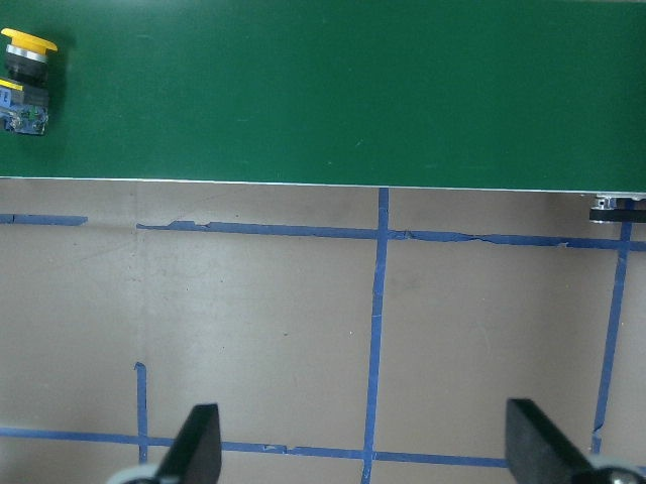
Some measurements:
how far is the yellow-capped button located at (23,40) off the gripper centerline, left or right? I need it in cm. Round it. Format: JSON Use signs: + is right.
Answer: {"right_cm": -25}
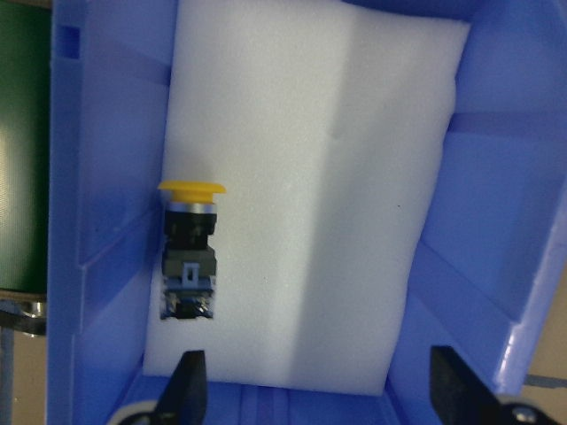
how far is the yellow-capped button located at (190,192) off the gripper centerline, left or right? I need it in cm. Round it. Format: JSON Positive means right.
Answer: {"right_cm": -7}
